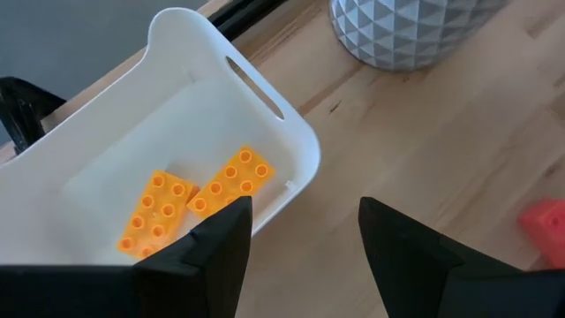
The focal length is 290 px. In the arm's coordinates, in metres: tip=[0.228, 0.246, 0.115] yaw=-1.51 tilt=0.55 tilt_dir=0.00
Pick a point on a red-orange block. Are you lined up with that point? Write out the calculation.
Red-orange block: at (542, 220)
Going straight down, the gripper lands at: (291, 216)
Offset right in the picture: about 0.202 m
Offset up in the picture: about -0.004 m
Picture right, in the arm's axes = (cos(yaw), sin(yaw)) = (cos(-1.51), sin(-1.51)) = (0.061, -0.998)
Picture up, in the arm's axes = (-sin(yaw), cos(yaw)) = (0.998, 0.061)
Move = offset right * picture right + offset up * picture up = 0.202 * (0.061, -0.998) + (-0.004) * (0.998, 0.061) = (0.008, -0.202) m
New position = tip + move = (0.228, 0.246) + (0.008, -0.202) = (0.236, 0.044) m
Distance to move = sqrt(0.008^2 + (-0.202)^2) = 0.202 m
Lined up (within 0.02 m)? 0.202 >= 0.02, so no
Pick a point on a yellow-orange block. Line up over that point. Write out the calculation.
Yellow-orange block: at (160, 213)
Going straight down, the gripper lands at: (291, 216)
Offset right in the picture: about -0.097 m
Offset up in the picture: about 0.002 m
Picture right, in the arm's axes = (cos(yaw), sin(yaw)) = (cos(-1.51), sin(-1.51)) = (0.061, -0.998)
Picture up, in the arm's axes = (-sin(yaw), cos(yaw)) = (0.998, 0.061)
Move = offset right * picture right + offset up * picture up = -0.097 * (0.061, -0.998) + 0.002 * (0.998, 0.061) = (-0.004, 0.097) m
New position = tip + move = (0.228, 0.246) + (-0.004, 0.097) = (0.224, 0.343) m
Distance to move = sqrt((-0.004)^2 + 0.097^2) = 0.097 m
Lined up to begin with (within 0.02 m)? 0.097 >= 0.02, so no
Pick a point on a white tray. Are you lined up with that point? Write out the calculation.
White tray: at (173, 118)
Going straight down, the gripper lands at: (291, 216)
Offset right in the picture: about -0.099 m
Offset up in the picture: about 0.081 m
Picture right, in the arm's axes = (cos(yaw), sin(yaw)) = (cos(-1.51), sin(-1.51)) = (0.061, -0.998)
Picture up, in the arm's axes = (-sin(yaw), cos(yaw)) = (0.998, 0.061)
Move = offset right * picture right + offset up * picture up = -0.099 * (0.061, -0.998) + 0.081 * (0.998, 0.061) = (0.075, 0.104) m
New position = tip + move = (0.228, 0.246) + (0.075, 0.104) = (0.303, 0.350) m
Distance to move = sqrt(0.075^2 + 0.104^2) = 0.128 m
Lined up (within 0.02 m)? 0.128 >= 0.02, so no
